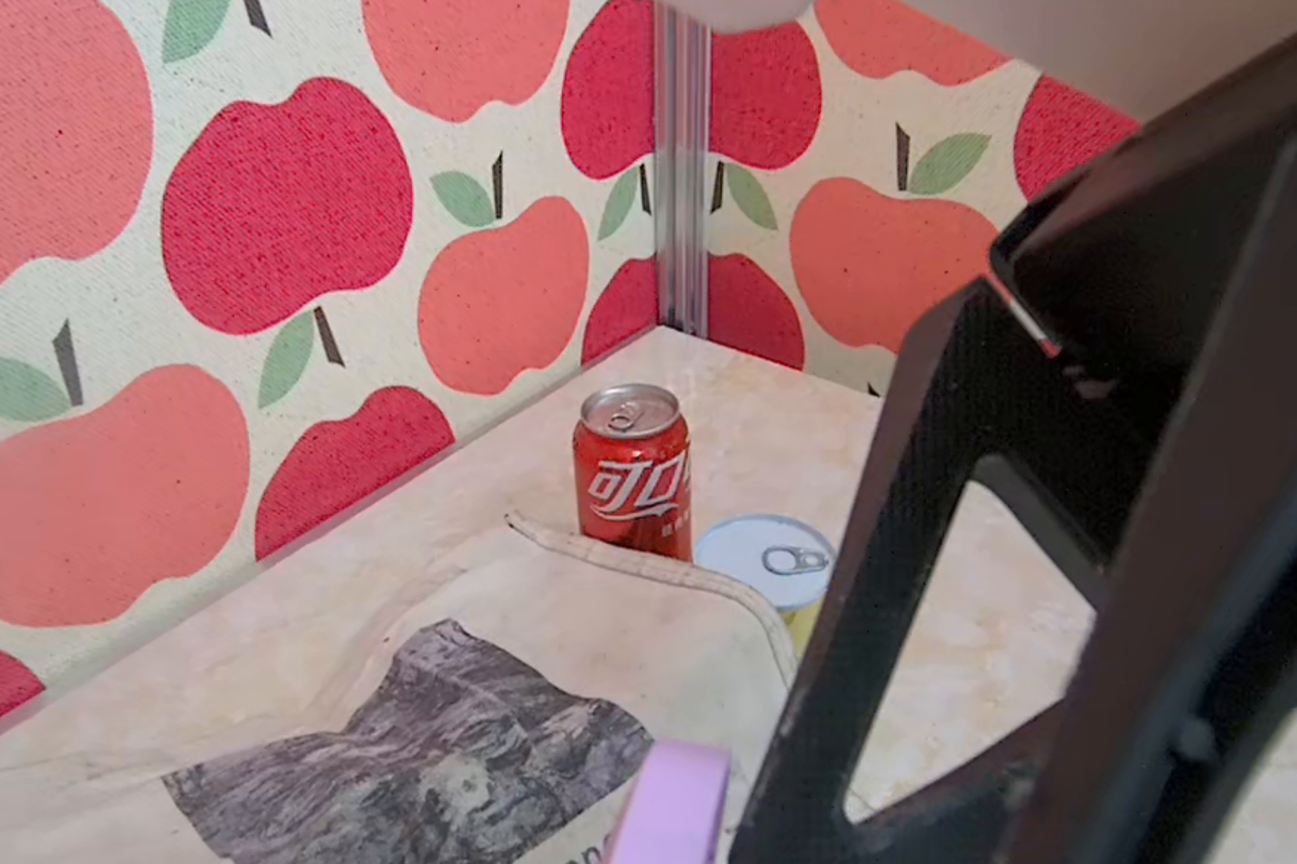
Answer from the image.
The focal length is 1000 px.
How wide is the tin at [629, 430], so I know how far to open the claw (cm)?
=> It measures about 6.1 cm.
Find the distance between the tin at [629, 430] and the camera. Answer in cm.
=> It's about 52.9 cm away.
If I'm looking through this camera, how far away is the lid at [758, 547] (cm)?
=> Maybe 52.8 cm.
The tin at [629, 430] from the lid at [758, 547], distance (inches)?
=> 3.5 in or so.
